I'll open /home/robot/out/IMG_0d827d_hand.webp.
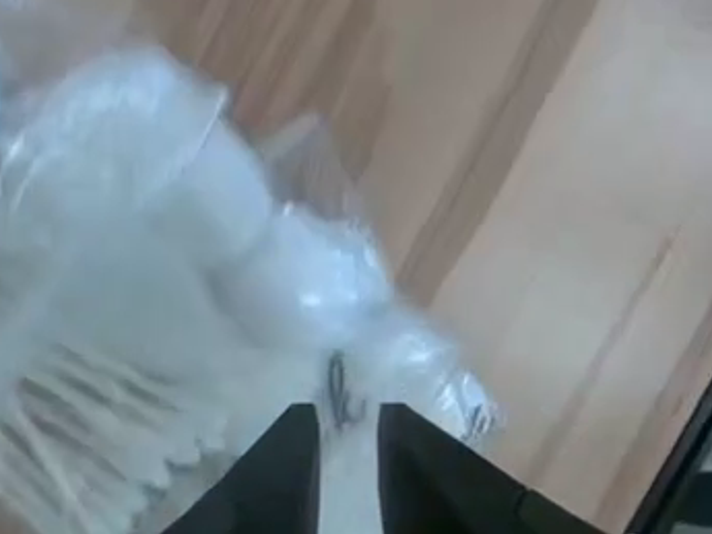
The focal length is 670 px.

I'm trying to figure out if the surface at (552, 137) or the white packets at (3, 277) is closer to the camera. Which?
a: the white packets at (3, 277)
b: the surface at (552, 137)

a: the white packets at (3, 277)

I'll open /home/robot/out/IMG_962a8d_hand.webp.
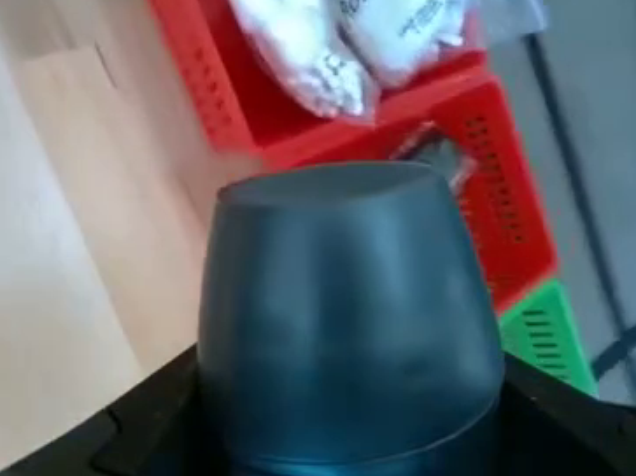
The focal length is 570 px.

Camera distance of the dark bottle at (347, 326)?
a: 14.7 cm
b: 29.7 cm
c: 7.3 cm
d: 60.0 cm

c: 7.3 cm

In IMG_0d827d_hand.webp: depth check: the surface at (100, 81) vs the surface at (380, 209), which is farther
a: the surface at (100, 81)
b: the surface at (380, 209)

b: the surface at (380, 209)

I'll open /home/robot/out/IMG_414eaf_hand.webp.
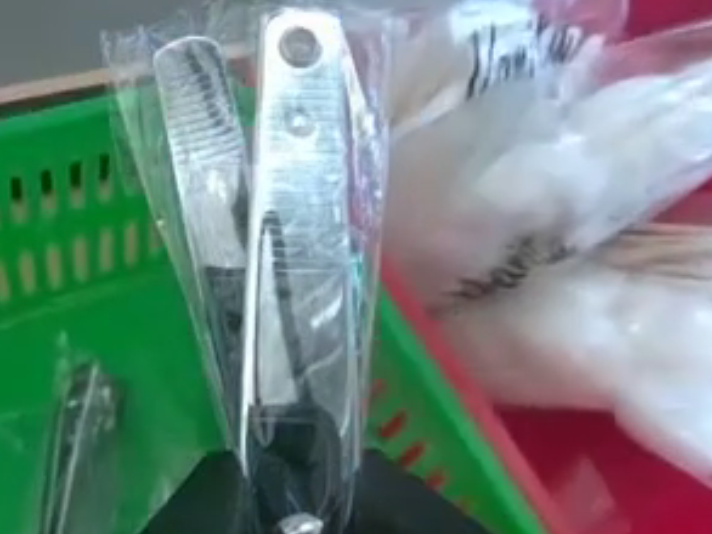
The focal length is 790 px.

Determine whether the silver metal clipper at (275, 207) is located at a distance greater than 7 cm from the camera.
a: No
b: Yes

b: Yes

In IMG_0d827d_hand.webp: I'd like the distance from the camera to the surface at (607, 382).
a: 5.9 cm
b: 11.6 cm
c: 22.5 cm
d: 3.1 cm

c: 22.5 cm

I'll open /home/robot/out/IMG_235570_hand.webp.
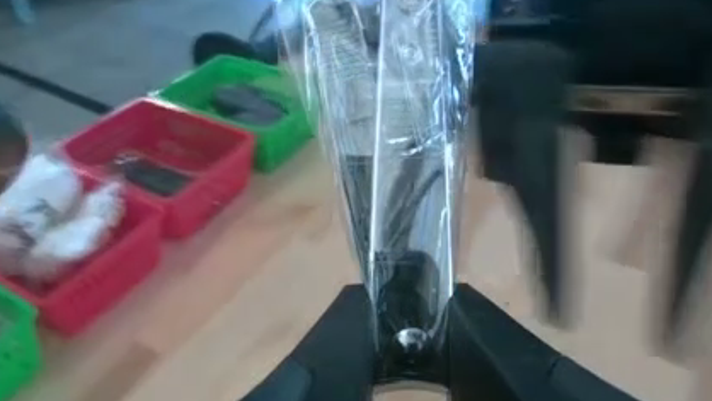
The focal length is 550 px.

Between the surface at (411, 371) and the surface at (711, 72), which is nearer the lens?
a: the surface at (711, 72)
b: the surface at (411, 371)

b: the surface at (411, 371)

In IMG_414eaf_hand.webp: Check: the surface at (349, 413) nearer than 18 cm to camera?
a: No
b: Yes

b: Yes

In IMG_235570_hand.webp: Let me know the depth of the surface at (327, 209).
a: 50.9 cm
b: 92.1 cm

a: 50.9 cm

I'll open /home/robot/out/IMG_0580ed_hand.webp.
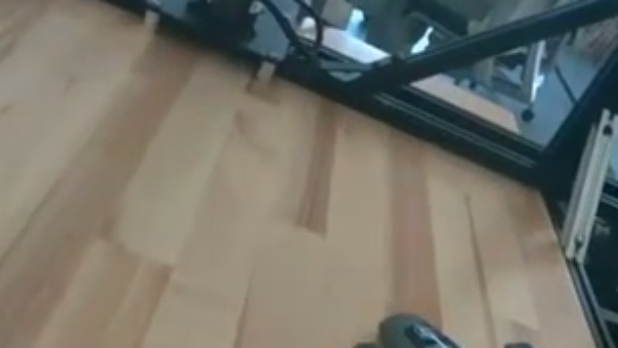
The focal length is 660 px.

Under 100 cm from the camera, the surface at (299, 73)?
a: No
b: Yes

b: Yes

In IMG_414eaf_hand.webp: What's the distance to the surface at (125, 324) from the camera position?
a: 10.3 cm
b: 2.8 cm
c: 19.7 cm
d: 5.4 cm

c: 19.7 cm

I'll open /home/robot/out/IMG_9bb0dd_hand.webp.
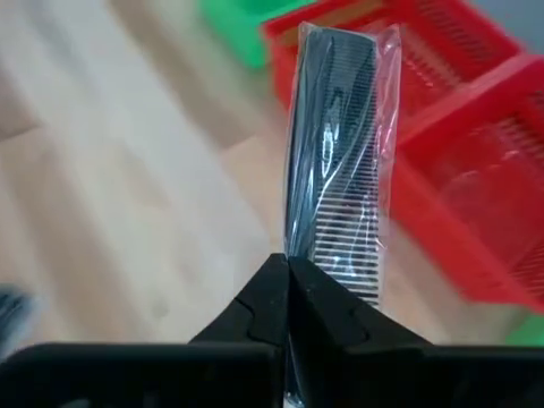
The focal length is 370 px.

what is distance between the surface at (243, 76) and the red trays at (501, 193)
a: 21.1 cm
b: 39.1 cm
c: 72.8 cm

a: 21.1 cm

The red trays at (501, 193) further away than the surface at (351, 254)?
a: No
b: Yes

b: Yes

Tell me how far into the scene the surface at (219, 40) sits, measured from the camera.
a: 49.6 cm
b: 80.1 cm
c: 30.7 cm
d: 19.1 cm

c: 30.7 cm

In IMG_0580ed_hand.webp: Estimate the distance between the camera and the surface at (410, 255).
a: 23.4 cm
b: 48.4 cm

b: 48.4 cm

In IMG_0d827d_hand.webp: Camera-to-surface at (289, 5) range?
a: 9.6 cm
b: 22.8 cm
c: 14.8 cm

c: 14.8 cm

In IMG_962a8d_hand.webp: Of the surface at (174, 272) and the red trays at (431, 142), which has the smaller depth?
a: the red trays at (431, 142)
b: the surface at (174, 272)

b: the surface at (174, 272)

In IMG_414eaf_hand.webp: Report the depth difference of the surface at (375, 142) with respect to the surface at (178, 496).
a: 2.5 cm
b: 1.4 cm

a: 2.5 cm

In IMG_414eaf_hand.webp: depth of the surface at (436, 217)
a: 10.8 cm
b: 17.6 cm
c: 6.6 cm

b: 17.6 cm

